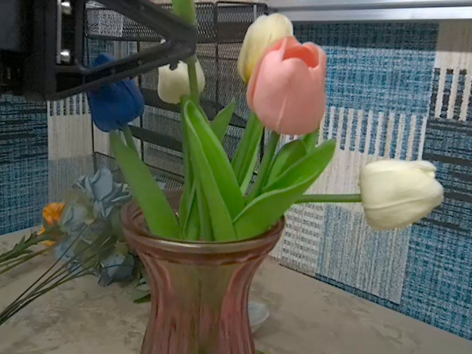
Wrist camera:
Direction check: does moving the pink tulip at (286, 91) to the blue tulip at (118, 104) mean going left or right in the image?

Left

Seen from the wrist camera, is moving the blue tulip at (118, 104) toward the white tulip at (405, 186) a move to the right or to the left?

Right

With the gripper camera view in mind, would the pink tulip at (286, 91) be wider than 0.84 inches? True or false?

True

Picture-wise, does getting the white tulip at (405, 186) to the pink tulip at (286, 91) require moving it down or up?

Up

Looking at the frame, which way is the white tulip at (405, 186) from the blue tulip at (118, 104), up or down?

Down

